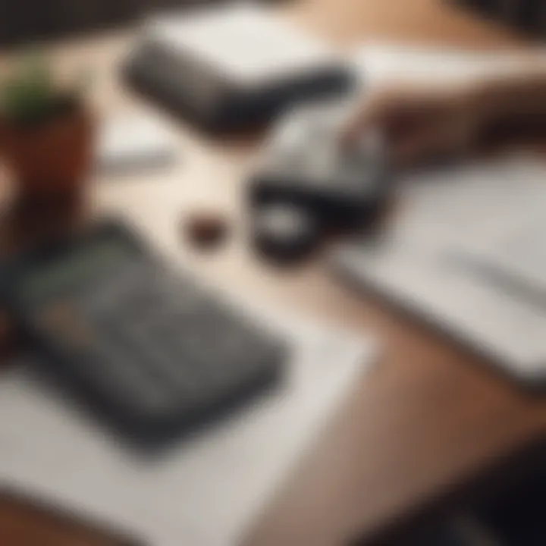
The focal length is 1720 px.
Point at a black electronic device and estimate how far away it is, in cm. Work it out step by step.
Position in the image: (233, 66)
Edge pixels: (126, 61), (351, 73)
Apparent size = sqrt((351 - 126)^2 + (73 - 61)^2) = 225 px
Real size ≈ 19.1 cm
Depth = focal length * real size / apparent size = 1720 * 19.1 / 225 = 146.0 cm
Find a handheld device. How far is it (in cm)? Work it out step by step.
Position in the image: (321, 168)
Edge pixels: (267, 142), (387, 197)
Apparent size = sqrt((387 - 267)^2 + (197 - 142)^2) = 132 px
Real size ≈ 9.7 cm
Depth = focal length * real size / apparent size = 1720 * 9.7 / 132 = 126.4 cm
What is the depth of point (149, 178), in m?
1.312
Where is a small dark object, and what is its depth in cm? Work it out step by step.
Position in the image: (285, 233)
Edge pixels: (253, 227), (318, 238)
Apparent size = sqrt((318 - 253)^2 + (238 - 227)^2) = 66 px
Real size ≈ 4.7 cm
Depth = focal length * real size / apparent size = 1720 * 4.7 / 66 = 122.5 cm
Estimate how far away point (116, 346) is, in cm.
106.1
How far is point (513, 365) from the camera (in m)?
1.091
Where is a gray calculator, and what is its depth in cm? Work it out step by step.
Position in the image: (137, 336)
Edge pixels: (7, 265), (249, 395)
Apparent size = sqrt((249 - 7)^2 + (395 - 265)^2) = 275 px
Real size ≈ 17.1 cm
Depth = focal length * real size / apparent size = 1720 * 17.1 / 275 = 107.0 cm
